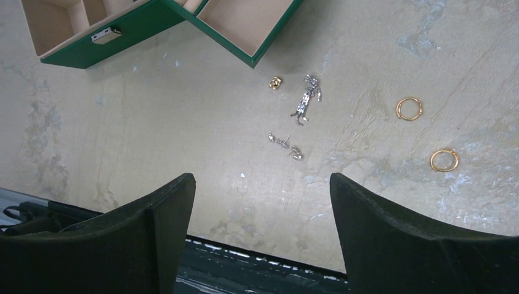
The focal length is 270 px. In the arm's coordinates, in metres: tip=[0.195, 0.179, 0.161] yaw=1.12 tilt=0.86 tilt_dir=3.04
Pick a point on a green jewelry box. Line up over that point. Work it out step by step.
Green jewelry box: at (62, 18)
Going straight down, the gripper lands at: (314, 152)
Offset right in the picture ≈ -0.356 m
Offset up in the picture ≈ 0.181 m
Picture right, in the arm's axes = (cos(yaw), sin(yaw)) = (cos(1.12), sin(1.12)) = (0.436, 0.900)
Picture up, in the arm's axes = (-sin(yaw), cos(yaw)) = (-0.900, 0.436)
Move = offset right × picture right + offset up × picture up = -0.356 × (0.436, 0.900) + 0.181 × (-0.900, 0.436) = (-0.318, -0.241) m
New position = tip + move = (0.195, 0.179) + (-0.318, -0.241) = (-0.123, -0.062) m
Length of the move = √((-0.318)² + (-0.241)²) = 0.399 m
Already lined up (within 0.02 m)? 0.399 ≥ 0.02, so no
